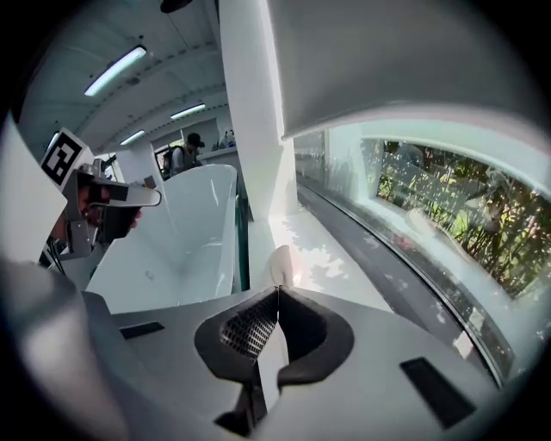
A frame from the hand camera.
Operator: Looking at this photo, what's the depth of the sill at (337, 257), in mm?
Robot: ~345 millimetres.
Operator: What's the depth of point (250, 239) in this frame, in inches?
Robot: ~18.7 inches.
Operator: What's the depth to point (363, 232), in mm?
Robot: ~347 millimetres.
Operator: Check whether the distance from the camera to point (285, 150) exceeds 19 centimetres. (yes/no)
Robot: Yes.
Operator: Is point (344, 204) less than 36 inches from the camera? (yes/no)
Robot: Yes.
